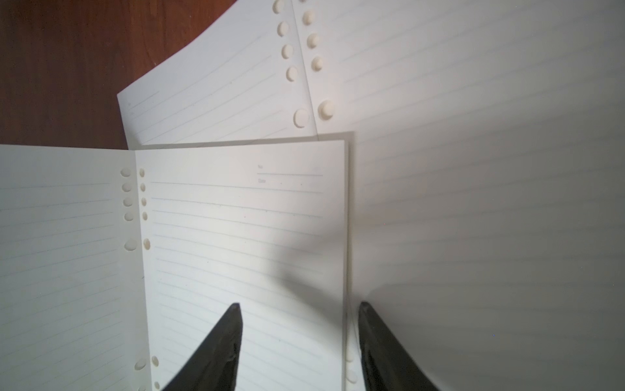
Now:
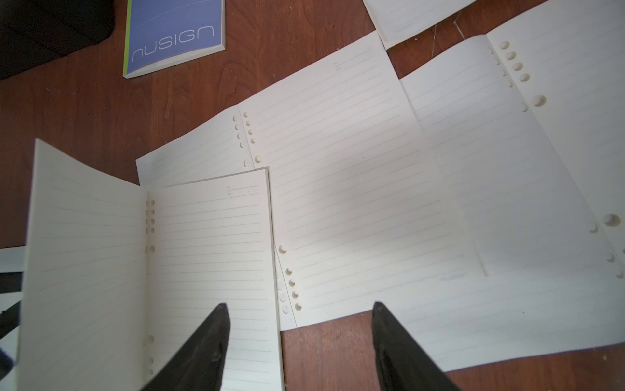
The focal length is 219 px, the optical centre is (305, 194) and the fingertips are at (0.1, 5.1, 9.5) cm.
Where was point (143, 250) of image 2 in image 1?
[131, 245]
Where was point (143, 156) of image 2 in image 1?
[126, 89]
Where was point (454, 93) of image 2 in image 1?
out of view
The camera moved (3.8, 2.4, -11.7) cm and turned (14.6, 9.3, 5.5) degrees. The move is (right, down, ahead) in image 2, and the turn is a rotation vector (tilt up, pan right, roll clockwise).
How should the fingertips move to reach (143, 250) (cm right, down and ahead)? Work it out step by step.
Same point in image 1: (131, 245)
Lens distortion: small
Without the rotation = (131, 245) rotated by (-14.6, -9.3, -5.5) degrees = (46, 350)
Disparity in y = 350 - 250 = 100 px
Pixels from centre = 350 - 194 = 156 px
Depth = (focal length * move down - pixels from centre * move ahead) / disparity = (219 * 2.4 - 156 * (-11.7)) / 100 = (525.6 - (-1825.2)) / 100 = 2350.8 / 100 = 23.5 cm
Right of the camera: about -17.4 cm
Down from the camera: about 5.7 cm
From the fingertips = (right, down, depth) - fingertips = (-17.4, 5.7, 23.5) - (0.1, 5.1, 9.5) = (-17.5, 0.6, 14.0) cm
Would closing now pinch that exact spot? no
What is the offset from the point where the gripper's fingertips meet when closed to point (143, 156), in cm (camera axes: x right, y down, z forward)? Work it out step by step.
Same point in image 1: (126, 89)
Lens distortion: small
Without the rotation = (126, 89) rotated by (-14.6, -9.3, -5.5) degrees = (68, 160)
Disparity in x = 68 - 143 = -75 px
Pixels from centre = 68 - 305 = -237 px
Depth = (focal length * move right - pixels from centre * move ahead) / disparity = (219 * 3.8 - (-237) * (-11.7)) / (-75) = (832.2 - 2772.9) / (-75) = -1940.7 / (-75) = 25.9 cm
Right of the camera: about -19.2 cm
Down from the camera: about -4.1 cm
From the fingertips = (right, down, depth) - fingertips = (-19.2, -4.1, 25.9) - (0.1, 5.1, 9.5) = (-19.3, -9.2, 16.4) cm
Would closing now pinch that exact spot? no
